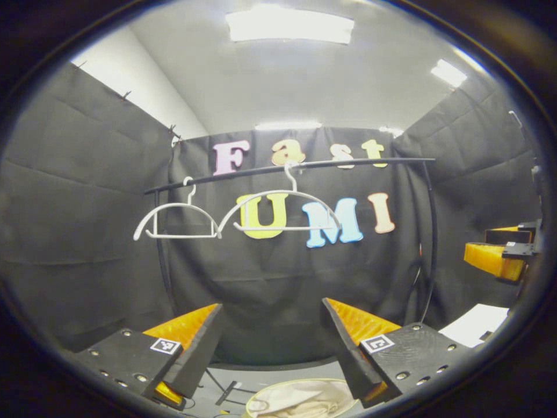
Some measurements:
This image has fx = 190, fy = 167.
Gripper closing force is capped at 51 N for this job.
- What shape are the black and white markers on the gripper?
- Square.
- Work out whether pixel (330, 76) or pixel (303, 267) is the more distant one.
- Pixel (330, 76).
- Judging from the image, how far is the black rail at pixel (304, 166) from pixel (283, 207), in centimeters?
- 61.6 cm.
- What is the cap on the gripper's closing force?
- 51 N
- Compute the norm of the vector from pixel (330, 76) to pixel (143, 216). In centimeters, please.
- 260.4 cm.
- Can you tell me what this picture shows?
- A fisheye view past two gripper fingers shows pale hangers on a dark rail, with colourful letters on a black curtain behind and a round, pale item below.
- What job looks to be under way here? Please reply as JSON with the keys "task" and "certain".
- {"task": "possibly handling clothes hangers on a rail", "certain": false}
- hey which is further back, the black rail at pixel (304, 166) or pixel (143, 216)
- Pixel (143, 216).
